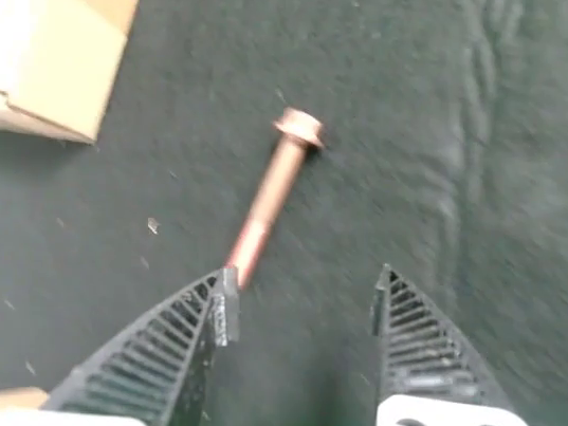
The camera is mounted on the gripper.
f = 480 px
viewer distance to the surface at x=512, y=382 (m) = 0.149
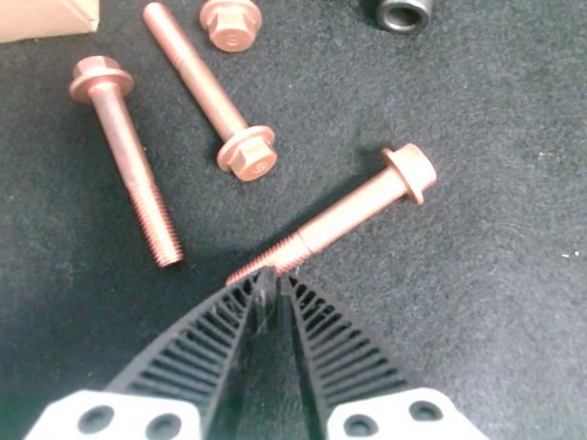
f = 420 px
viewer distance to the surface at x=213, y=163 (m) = 0.154
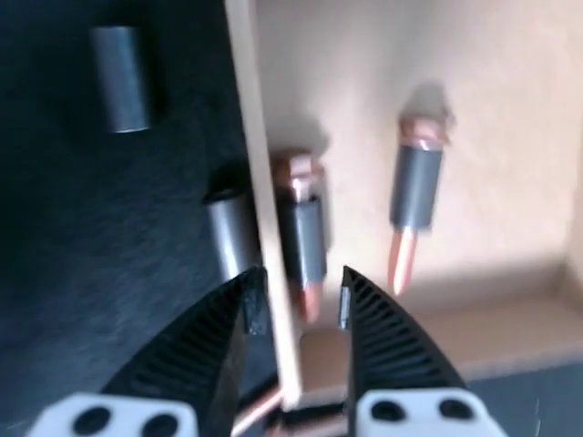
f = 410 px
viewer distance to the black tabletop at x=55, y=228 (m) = 0.176
